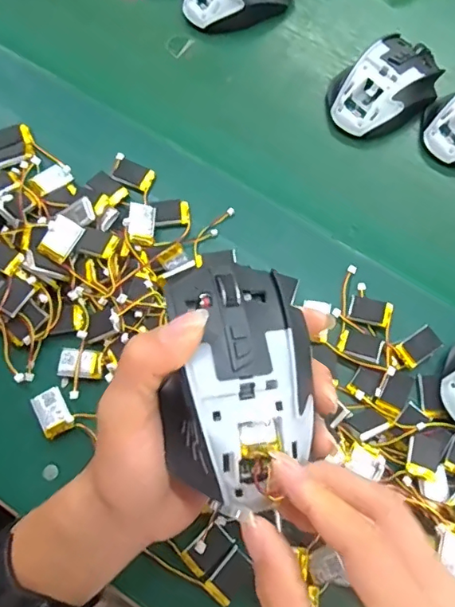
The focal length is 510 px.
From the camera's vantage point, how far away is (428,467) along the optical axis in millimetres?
325

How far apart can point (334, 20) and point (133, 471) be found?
481 mm

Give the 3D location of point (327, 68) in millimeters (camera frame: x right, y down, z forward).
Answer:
(98, -229, 488)

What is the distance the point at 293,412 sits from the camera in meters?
0.227

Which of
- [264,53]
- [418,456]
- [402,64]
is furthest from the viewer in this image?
[264,53]

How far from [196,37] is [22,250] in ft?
0.918

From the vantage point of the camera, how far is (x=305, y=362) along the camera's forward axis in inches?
9.64

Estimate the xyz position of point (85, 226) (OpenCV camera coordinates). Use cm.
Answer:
(-10.8, -5.9, 39.8)

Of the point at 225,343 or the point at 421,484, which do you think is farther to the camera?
the point at 421,484

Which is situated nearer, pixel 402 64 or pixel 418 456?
pixel 418 456

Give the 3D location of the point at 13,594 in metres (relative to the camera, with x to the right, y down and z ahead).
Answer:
(-0.113, 0.155, 0.279)

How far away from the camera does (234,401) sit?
0.224 meters

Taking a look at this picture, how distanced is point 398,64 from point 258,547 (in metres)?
0.410

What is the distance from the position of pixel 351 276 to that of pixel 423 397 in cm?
10.8

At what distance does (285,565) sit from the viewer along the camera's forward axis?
0.207 meters

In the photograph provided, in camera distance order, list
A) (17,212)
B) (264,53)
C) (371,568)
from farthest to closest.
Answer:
(264,53) → (17,212) → (371,568)

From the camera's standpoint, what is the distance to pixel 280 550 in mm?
210

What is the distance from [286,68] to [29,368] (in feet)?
1.178

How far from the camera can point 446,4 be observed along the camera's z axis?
52.3 centimetres

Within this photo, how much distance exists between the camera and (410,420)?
0.351m

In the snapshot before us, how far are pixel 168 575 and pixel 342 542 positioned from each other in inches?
7.33

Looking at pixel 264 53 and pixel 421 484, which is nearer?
pixel 421 484

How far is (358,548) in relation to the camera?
0.618 ft
